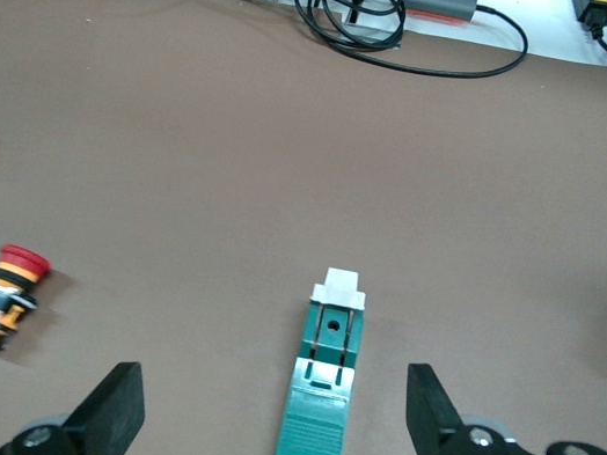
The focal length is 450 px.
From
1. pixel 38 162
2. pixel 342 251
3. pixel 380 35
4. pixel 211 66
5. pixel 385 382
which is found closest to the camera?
pixel 385 382

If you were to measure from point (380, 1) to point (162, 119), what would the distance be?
13.30 inches

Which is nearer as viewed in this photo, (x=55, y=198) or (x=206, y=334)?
(x=206, y=334)

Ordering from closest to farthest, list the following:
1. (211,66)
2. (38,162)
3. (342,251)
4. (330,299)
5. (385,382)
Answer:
(330,299) → (385,382) → (342,251) → (38,162) → (211,66)

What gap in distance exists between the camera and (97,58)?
1.716 feet

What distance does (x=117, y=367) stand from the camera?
0.144m

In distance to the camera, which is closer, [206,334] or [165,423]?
[165,423]

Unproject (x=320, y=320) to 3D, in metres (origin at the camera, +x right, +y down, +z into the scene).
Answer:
(0.012, 0.067, 0.326)

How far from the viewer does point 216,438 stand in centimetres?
32.1

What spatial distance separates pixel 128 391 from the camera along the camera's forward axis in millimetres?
140

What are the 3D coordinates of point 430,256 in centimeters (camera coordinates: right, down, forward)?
(11.5, 2.6, 40.5)

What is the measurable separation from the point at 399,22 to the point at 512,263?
1.157 ft

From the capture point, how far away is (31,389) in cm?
33.4

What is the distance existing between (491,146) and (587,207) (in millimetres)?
113

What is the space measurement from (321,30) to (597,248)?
1.268 feet

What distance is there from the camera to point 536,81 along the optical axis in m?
0.535

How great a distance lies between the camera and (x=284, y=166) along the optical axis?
1.483 ft

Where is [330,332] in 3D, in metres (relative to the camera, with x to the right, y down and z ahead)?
(0.019, 0.074, 0.316)

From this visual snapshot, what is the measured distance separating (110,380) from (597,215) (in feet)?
1.523

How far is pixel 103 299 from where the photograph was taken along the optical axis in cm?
37.2

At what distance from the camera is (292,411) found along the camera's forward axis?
0.304m

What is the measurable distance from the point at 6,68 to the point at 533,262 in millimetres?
595
